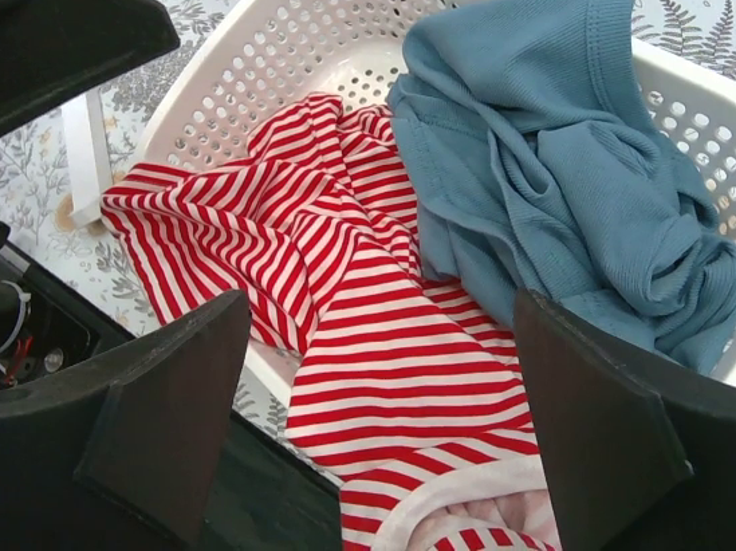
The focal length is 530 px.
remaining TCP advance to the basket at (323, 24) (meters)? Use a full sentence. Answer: To be level with the basket at (323, 24), the gripper must still advance 0.28 meters.
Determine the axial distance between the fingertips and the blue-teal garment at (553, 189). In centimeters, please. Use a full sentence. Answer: Measured along the approach axis, the fingertips are short of the blue-teal garment at (553, 189) by 9 centimeters.
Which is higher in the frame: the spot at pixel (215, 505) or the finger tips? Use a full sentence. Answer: The finger tips are higher in the frame.
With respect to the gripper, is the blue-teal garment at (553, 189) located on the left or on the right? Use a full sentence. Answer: The blue-teal garment at (553, 189) is positioned to the gripper's right.
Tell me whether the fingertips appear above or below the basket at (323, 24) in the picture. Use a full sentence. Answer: In the picture, the fingertips are below the basket at (323, 24).
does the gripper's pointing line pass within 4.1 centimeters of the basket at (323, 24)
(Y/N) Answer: N.
